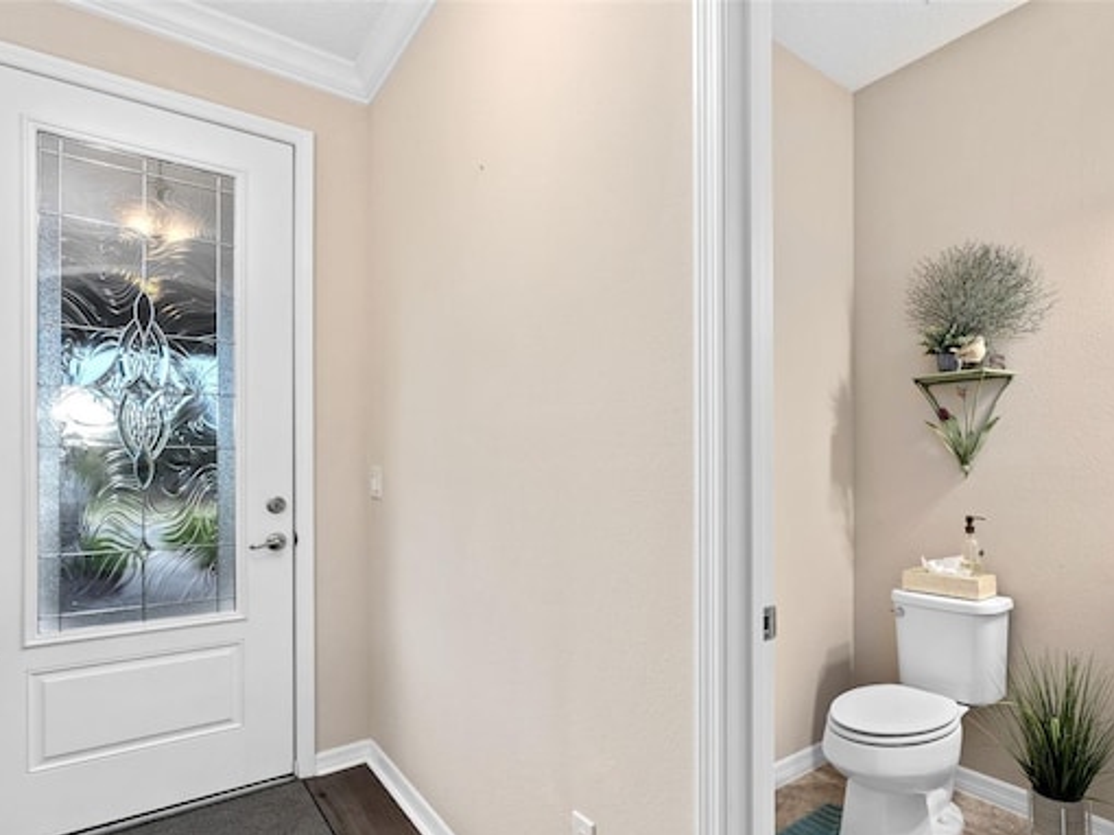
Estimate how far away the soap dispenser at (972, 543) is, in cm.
234.0
